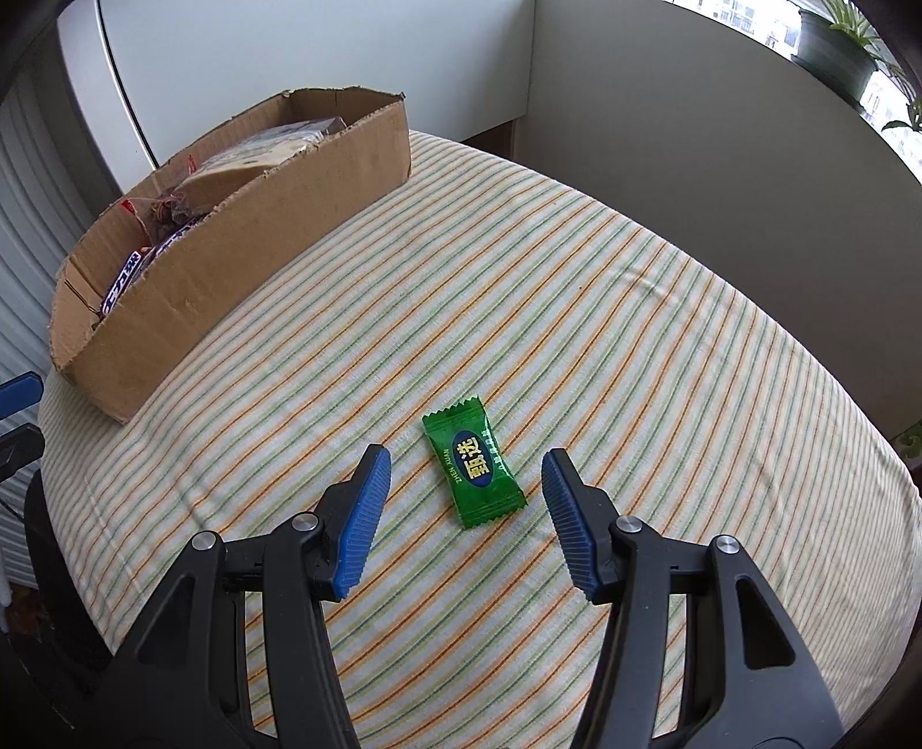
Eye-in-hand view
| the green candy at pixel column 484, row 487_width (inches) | 0.8 |
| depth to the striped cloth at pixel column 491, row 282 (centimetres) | 16.8 |
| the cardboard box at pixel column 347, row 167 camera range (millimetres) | 168 |
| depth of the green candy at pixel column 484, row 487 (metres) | 0.116 |
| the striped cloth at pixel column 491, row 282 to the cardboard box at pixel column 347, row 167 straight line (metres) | 0.104 |
